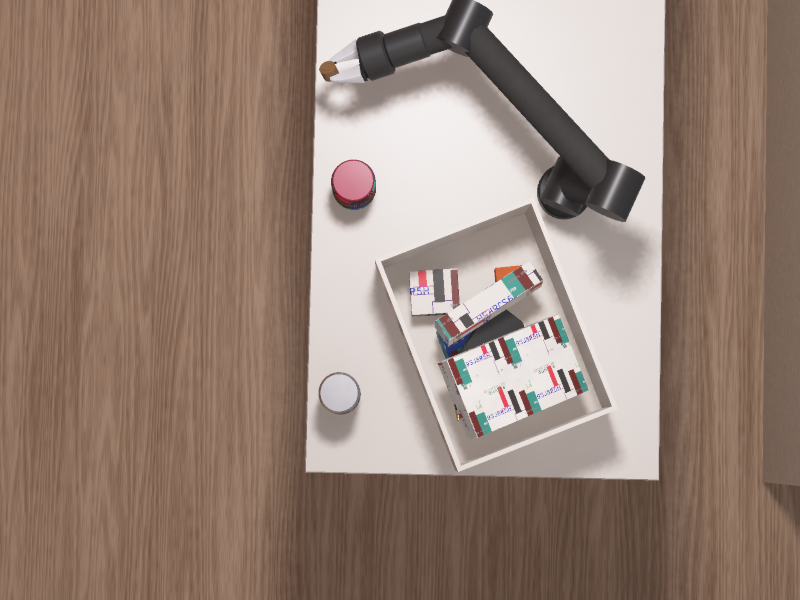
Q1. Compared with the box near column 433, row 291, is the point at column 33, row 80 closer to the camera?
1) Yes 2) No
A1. 2) No

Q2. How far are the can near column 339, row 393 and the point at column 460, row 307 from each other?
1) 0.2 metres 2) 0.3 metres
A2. 2) 0.3 metres

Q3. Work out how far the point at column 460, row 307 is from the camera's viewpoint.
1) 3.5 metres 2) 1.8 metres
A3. 1) 3.5 metres

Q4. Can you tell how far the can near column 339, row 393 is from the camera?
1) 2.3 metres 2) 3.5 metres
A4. 2) 3.5 metres

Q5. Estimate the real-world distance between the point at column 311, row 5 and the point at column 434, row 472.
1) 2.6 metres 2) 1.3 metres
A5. 2) 1.3 metres

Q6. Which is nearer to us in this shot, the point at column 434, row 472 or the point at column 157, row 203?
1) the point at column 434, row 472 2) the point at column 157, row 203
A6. 1) the point at column 434, row 472

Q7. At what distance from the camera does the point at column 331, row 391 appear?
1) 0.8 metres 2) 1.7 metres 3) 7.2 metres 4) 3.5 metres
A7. 4) 3.5 metres

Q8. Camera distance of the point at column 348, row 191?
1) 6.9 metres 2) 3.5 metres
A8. 2) 3.5 metres

